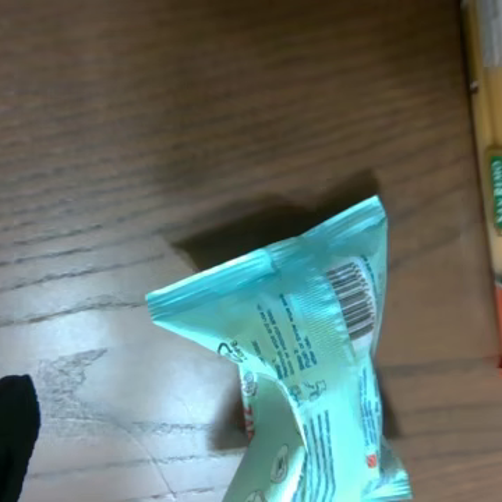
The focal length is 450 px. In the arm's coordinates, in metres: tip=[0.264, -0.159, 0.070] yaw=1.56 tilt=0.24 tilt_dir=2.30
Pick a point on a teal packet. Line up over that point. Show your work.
Teal packet: pixel (283, 307)
Where the gripper would land: (251, 325)
Gap right in the picture ≈ 0.011 m
Gap up in the picture ≈ 0.004 m
Picture right, in the arm's axes = (cos(yaw), sin(yaw)) = (cos(1.56), sin(1.56)) = (0.011, 1.000)
Picture up, in the arm's axes = (-sin(yaw), cos(yaw)) = (-1.000, 0.011)
Move = gap right × picture right + gap up × picture up = 0.011 × (0.011, 1.000) + 0.004 × (-1.000, 0.011) = (-0.004, 0.011) m
New position = tip + move = (0.264, -0.159) + (-0.004, 0.011) = (0.260, -0.148) m
Length of the move = √((-0.004)² + 0.011²) = 0.012 m
Lined up before moving (within 0.02 m)? 0.012 < 0.02, so yes
